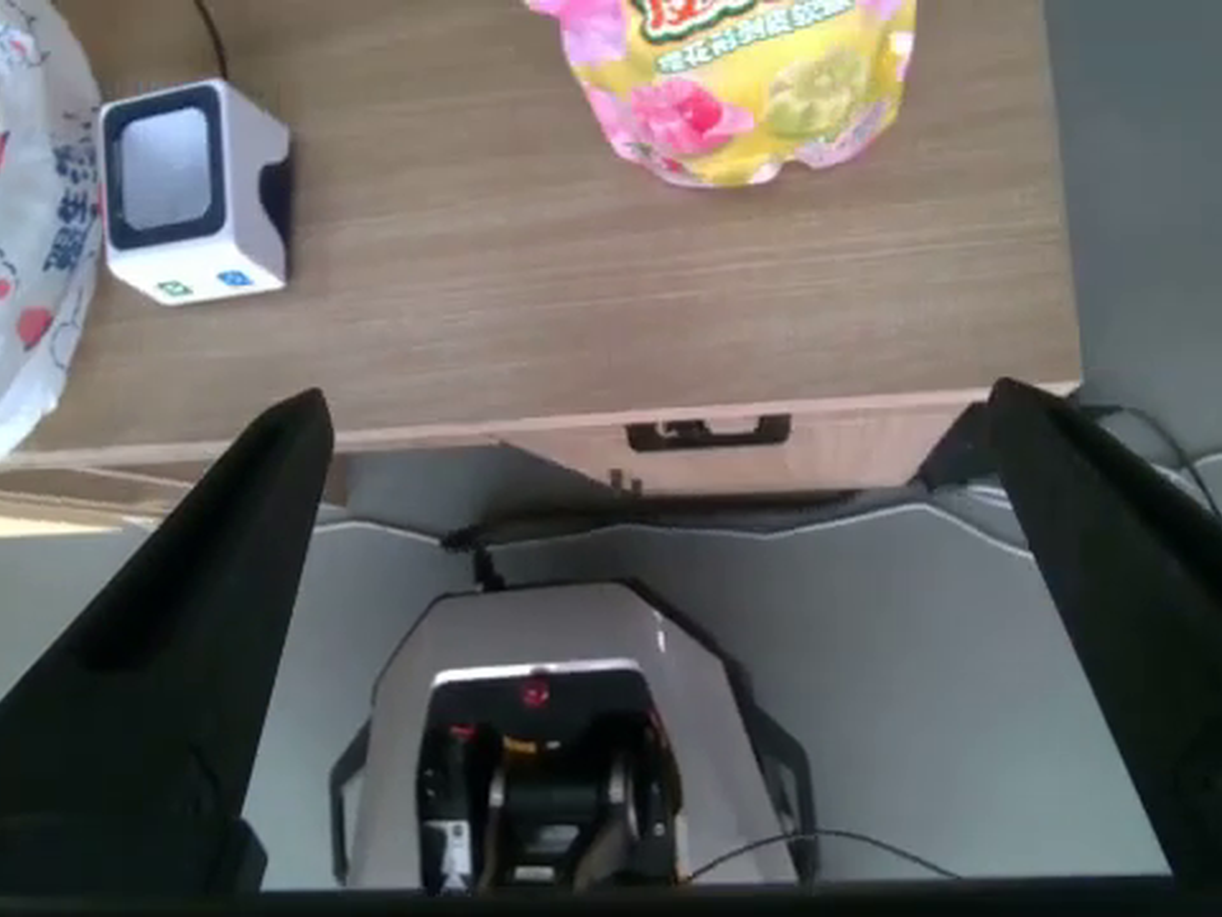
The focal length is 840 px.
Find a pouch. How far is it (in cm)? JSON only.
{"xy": [757, 75], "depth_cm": 37.5}
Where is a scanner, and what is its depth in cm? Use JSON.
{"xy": [184, 189], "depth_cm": 49.1}
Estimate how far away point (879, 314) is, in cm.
44.0
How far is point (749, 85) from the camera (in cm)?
38.0
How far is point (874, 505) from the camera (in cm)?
116.4
